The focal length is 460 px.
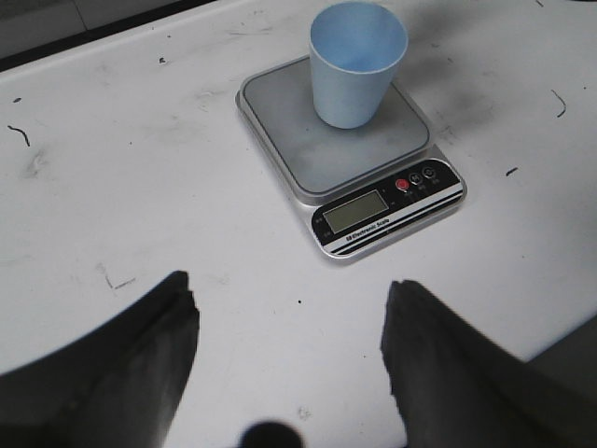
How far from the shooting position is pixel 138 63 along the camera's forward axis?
489 millimetres

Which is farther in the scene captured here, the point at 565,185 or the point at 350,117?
the point at 565,185

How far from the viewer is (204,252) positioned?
39.1cm

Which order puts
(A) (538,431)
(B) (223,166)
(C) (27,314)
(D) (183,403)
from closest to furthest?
(A) (538,431)
(D) (183,403)
(C) (27,314)
(B) (223,166)

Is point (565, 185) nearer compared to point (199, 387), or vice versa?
point (199, 387)

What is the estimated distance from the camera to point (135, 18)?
51.8cm

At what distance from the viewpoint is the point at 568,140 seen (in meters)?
0.462

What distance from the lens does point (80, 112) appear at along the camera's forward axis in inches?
17.97

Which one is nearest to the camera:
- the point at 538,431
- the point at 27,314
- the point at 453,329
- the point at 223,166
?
the point at 538,431

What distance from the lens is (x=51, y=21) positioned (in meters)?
0.472

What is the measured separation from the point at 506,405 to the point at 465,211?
37.1 cm

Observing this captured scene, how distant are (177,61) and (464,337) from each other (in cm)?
47.1

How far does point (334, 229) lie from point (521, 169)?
20.2cm

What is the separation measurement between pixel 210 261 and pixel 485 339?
0.320m

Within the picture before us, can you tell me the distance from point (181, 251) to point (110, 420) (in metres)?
0.325

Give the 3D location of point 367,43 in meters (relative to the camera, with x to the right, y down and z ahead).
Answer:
(0.057, -0.134, 0.385)

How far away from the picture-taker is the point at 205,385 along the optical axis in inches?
13.44

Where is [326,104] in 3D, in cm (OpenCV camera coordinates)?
(2.2, -8.3, 38.5)

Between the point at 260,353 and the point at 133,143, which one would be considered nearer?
the point at 260,353

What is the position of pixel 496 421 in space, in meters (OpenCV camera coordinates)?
(0.031, 0.034, 0.072)

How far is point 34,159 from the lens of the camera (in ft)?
1.408

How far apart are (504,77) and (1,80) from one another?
0.527 meters

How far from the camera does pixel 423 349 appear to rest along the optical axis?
0.097m
